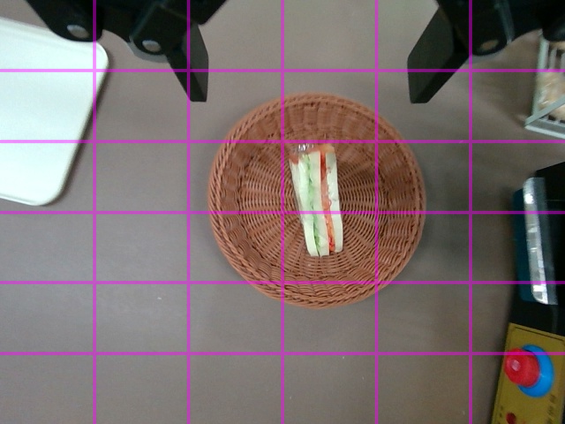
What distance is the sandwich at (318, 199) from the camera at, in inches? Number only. 16.7
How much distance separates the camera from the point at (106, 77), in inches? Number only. 20.7
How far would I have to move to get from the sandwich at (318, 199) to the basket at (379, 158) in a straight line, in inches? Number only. 5.7
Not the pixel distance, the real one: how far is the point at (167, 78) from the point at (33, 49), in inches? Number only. 8.0
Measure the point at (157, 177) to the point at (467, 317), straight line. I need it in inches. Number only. 19.4
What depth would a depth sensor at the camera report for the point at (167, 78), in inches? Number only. 20.9
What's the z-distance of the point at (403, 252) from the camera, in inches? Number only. 17.8
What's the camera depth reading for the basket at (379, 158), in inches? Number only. 19.9
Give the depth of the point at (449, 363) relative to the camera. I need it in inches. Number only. 18.7
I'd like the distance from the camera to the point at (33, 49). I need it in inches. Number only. 20.5
